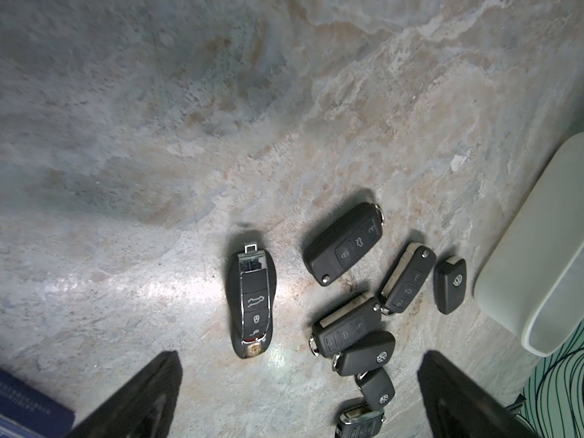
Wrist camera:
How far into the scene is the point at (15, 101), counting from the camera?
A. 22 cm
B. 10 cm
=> B
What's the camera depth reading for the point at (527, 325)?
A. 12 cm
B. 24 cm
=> B
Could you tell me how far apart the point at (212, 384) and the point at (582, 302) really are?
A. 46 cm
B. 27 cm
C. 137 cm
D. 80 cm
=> A
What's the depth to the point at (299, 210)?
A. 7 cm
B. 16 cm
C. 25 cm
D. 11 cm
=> B
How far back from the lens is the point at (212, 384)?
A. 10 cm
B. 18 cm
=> B
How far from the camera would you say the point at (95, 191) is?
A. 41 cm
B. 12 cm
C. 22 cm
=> B
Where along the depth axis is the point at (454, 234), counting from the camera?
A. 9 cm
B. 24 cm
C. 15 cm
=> B
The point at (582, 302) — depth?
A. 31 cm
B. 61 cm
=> A
